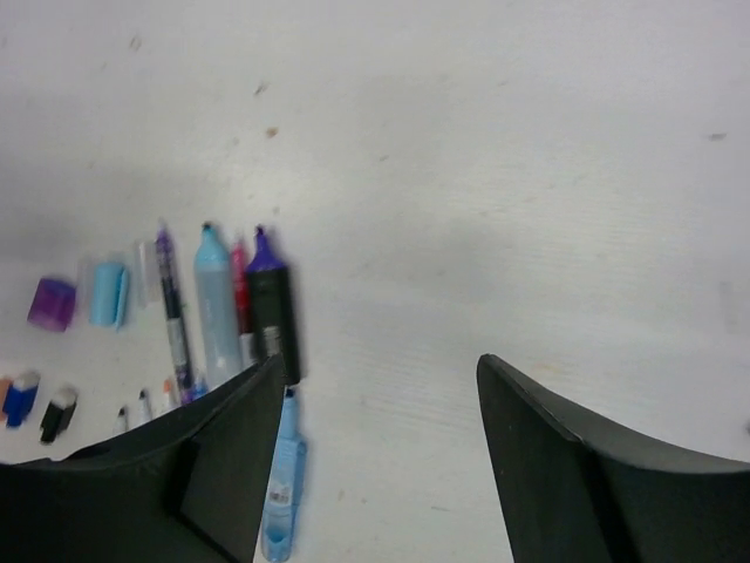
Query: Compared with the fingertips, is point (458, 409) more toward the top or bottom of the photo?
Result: Point (458, 409) is closer to the bottom edge than the fingertips.
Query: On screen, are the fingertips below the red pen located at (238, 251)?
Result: Yes.
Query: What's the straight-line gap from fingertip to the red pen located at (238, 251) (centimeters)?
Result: Estimated at 16.6cm.
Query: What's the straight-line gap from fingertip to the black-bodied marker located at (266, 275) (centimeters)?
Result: Estimated at 14.2cm.
